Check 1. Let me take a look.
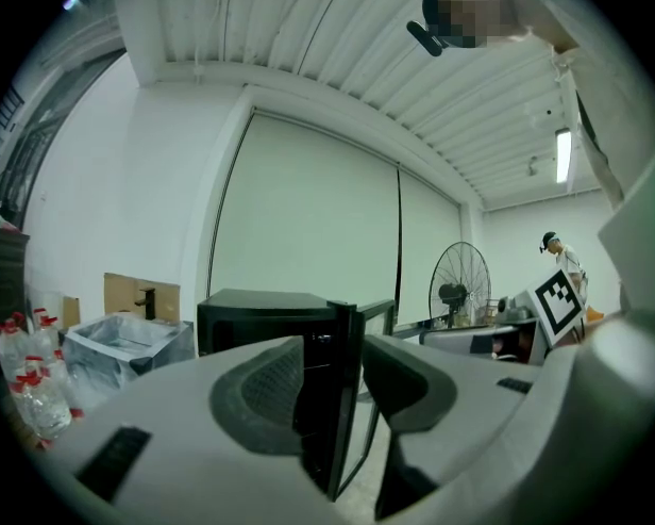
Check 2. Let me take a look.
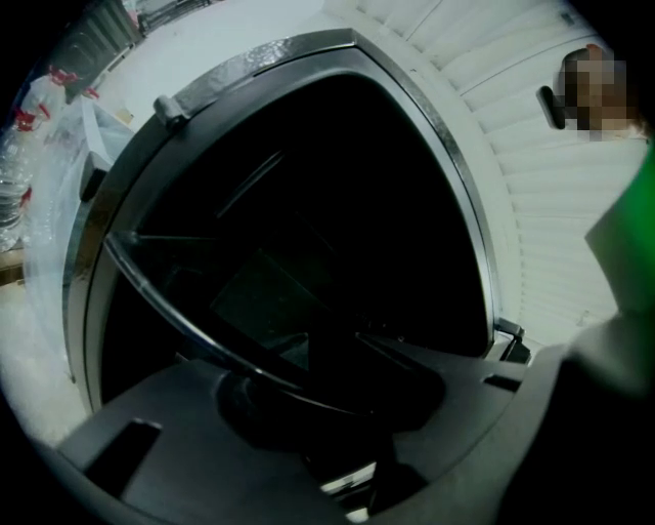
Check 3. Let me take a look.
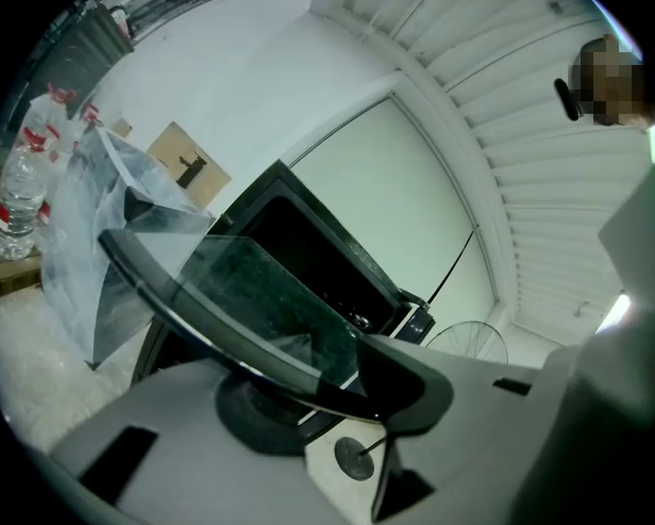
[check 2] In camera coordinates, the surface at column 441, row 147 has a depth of 0.06 m.
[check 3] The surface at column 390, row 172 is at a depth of 1.12 m.
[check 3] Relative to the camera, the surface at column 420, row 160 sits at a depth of 1.18 m.
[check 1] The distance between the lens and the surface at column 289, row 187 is 1.21 m.
